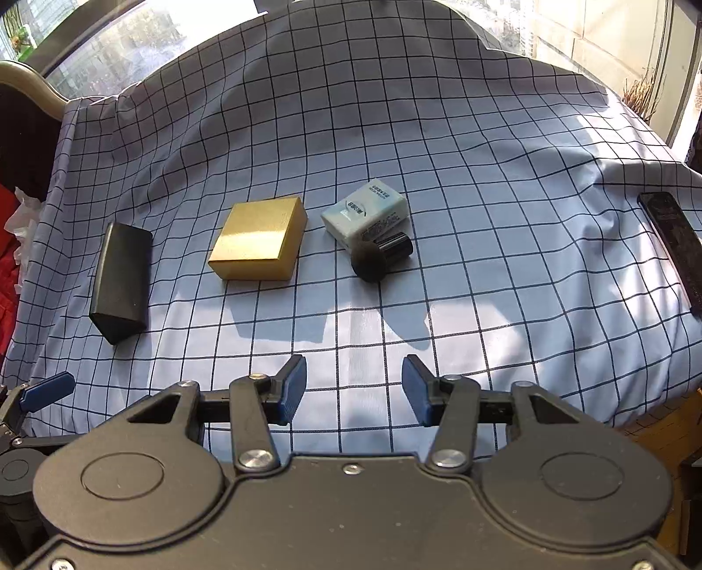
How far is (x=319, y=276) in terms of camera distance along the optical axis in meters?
0.315

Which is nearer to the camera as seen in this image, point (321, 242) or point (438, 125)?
point (321, 242)

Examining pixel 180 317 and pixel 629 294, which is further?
pixel 180 317

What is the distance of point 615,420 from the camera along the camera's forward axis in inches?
7.73

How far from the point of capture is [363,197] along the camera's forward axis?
0.320 m

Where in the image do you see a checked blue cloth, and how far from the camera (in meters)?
[482,144], 0.367 meters

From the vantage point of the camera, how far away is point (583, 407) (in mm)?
202

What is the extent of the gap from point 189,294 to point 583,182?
46.5 centimetres

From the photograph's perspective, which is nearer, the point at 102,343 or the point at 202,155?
the point at 102,343

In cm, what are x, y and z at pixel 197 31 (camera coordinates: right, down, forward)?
(-36.6, -59.8, 52.7)

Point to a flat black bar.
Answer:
(673, 245)

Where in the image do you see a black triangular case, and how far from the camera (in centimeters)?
(121, 280), 32.5 centimeters

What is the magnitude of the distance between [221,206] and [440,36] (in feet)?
1.345

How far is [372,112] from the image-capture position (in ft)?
1.343

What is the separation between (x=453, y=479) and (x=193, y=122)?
54.8cm

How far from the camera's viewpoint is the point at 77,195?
0.445 meters

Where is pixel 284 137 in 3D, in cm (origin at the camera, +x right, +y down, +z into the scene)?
(-9.7, -20.9, 42.2)

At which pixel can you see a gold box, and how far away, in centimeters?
(259, 237), 31.2 centimeters

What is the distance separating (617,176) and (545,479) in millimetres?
394

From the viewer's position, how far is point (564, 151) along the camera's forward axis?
0.308m

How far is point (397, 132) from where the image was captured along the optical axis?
41.1cm
